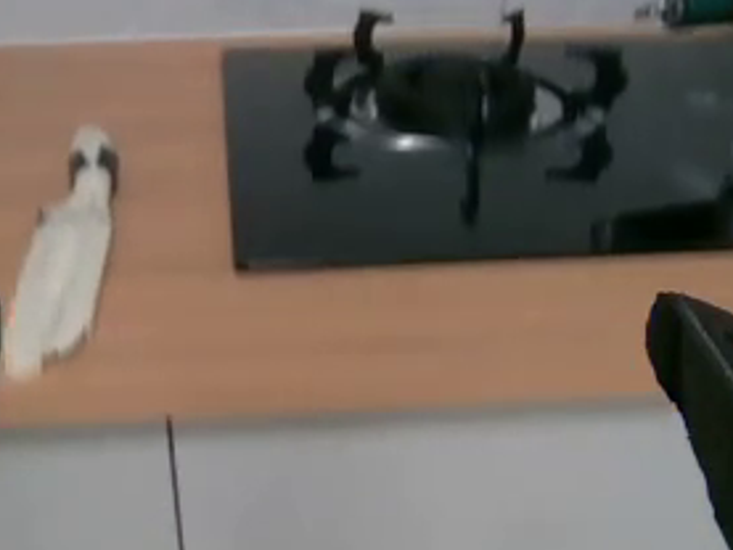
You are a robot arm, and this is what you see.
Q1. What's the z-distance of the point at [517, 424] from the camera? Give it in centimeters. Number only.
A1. 40.4

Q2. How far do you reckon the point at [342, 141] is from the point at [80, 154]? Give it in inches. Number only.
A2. 6.9

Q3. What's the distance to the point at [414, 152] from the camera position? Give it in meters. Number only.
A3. 0.583

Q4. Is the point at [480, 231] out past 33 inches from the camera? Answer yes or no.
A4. no

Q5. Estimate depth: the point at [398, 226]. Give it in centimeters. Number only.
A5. 49.7

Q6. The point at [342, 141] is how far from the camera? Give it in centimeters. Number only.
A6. 59.7

